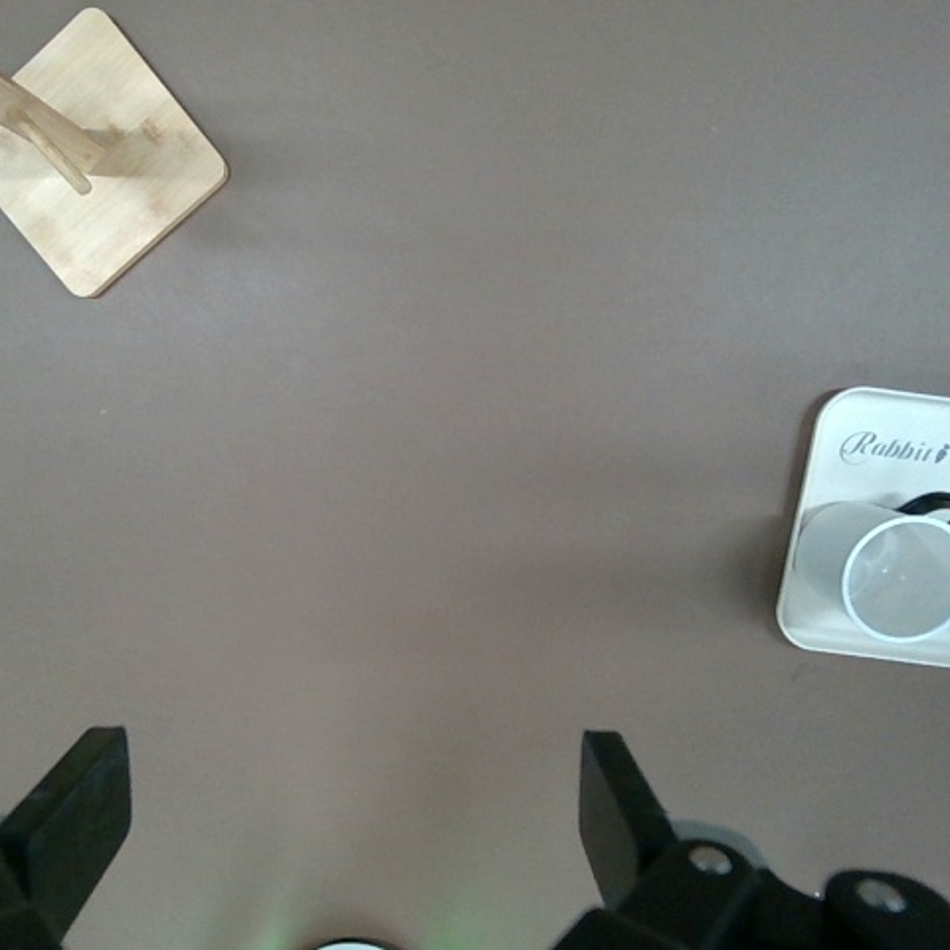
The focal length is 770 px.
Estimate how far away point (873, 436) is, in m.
0.619
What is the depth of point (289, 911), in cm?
69.8
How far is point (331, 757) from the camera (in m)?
0.674
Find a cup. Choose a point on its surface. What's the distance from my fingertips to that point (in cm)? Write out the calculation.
Where the fingertips would meet: pixel (353, 773), depth ≈ 16.4 cm
Cup: pixel (895, 565), depth ≈ 63.0 cm
Ahead = object depth - fingertip depth = 63.0 - 16.4 = 46.6 cm
Right of the fingertips ≈ 41.9 cm
Down from the fingertips ≈ 0.6 cm
Straight-line distance = √(ahead² + right² + down²) = √(46.6² + 41.9² + 0.6²) = 62.7 cm
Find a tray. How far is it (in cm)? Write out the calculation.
Pixel: (885, 446)
Opposite edges: (900, 659), (933, 396)
Size in the image = √((933 - 900)² + (659 - 396)²) = 265 px
Physical size ≈ 22.2 cm
Depth = focal length · physical size / size in the image = 770 · 22.2 / 265 = 64.5 cm
